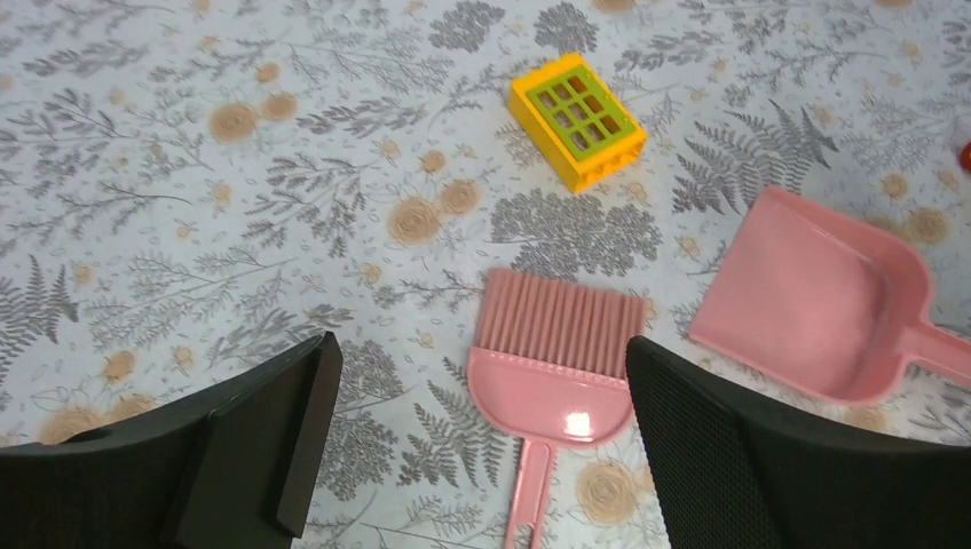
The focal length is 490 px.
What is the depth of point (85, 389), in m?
0.343
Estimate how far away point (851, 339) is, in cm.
35.6
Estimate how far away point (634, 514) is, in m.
0.320
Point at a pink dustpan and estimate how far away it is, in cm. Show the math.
Location: (820, 292)
Opposite edges: (812, 394), (888, 233)
Apparent size = sqrt((888 - 812)^2 + (394 - 233)^2) = 178 px
Real size ≈ 13.2 cm
Distance = focal length * real size / apparent size = 490 * 13.2 / 178 = 36.3 cm
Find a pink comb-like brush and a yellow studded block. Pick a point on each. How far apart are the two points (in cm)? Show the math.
Pink comb-like brush: at (558, 326), depth ≈ 35.8 cm
Yellow studded block: at (587, 136), depth ≈ 37.0 cm
Difference across the image ≈ 14.4 cm
Depth difference = 37.0 - 35.8 = 1.2 cm
Distance = sqrt(difference across the image^2 + depth difference^2) = sqrt(14.4^2 + 1.2^2) = 14.4 cm
